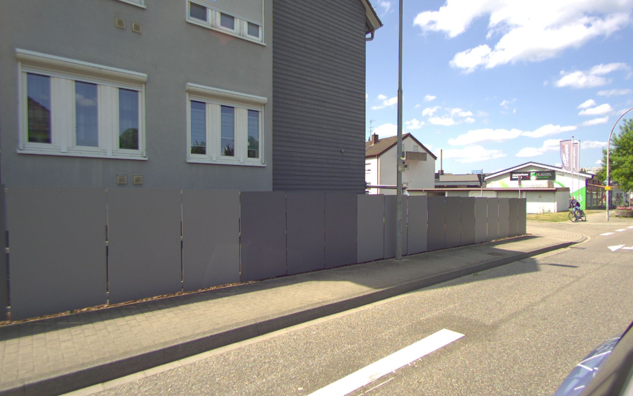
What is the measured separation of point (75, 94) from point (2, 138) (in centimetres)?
127

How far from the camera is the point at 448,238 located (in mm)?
9488

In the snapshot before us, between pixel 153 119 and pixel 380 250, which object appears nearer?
pixel 153 119

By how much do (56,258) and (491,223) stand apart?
37.8ft

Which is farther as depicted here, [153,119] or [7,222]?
[153,119]

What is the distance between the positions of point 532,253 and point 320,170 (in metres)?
6.41

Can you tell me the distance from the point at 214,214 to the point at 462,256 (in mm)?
6163

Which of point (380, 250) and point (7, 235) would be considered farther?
point (380, 250)

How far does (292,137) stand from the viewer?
9.62 metres

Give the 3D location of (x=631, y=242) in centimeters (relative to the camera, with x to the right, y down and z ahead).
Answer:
(1139, 153, 1225)

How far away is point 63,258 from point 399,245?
20.2 ft

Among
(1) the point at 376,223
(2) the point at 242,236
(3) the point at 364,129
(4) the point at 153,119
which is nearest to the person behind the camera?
(2) the point at 242,236

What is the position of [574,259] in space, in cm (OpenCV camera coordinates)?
(667, 153, 875)

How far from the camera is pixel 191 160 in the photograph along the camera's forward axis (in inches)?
264

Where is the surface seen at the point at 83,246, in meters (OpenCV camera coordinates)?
(-2.77, 0.55, 4.02)

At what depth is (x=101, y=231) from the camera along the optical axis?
13.6 ft

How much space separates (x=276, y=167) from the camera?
9321mm

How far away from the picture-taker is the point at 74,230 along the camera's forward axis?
394 centimetres

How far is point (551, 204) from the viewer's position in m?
33.0

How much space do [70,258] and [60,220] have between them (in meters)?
0.44

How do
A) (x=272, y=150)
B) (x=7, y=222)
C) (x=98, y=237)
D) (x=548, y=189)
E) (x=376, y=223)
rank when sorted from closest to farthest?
(x=7, y=222)
(x=98, y=237)
(x=376, y=223)
(x=272, y=150)
(x=548, y=189)

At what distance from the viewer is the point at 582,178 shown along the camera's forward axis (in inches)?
1681

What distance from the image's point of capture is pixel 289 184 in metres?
9.62
